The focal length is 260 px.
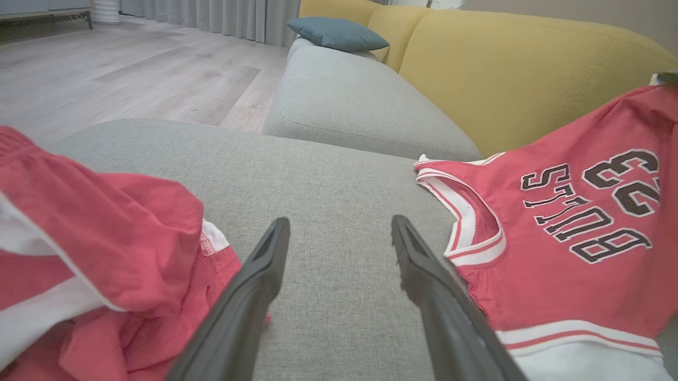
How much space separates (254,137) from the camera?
379mm

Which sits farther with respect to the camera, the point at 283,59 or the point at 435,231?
the point at 283,59

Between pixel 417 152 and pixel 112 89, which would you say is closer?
pixel 417 152

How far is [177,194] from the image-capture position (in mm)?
161

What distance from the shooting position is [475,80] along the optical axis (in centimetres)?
80.6

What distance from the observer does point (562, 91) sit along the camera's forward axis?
1.750 feet

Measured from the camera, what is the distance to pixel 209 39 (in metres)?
2.617

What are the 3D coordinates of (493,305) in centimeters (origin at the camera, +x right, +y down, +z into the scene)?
(12.0, 8.1, 19.9)

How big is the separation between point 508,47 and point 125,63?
6.747 ft

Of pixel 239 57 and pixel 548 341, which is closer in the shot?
pixel 548 341

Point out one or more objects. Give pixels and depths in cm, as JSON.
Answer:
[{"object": "red shorts", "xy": [79, 264], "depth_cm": 10.4}, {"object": "garment", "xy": [556, 254], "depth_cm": 24.5}, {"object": "blue pillow", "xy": [336, 33], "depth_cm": 144.1}]

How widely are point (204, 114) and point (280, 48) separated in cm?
230.3

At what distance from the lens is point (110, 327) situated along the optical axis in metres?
0.118

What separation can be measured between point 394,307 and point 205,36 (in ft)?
11.489

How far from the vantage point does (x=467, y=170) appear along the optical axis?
1.190 feet

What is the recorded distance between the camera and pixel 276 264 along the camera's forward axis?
0.085 meters

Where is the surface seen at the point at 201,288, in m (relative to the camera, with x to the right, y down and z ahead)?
(-0.086, 0.053, 0.158)

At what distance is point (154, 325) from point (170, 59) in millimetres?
2298
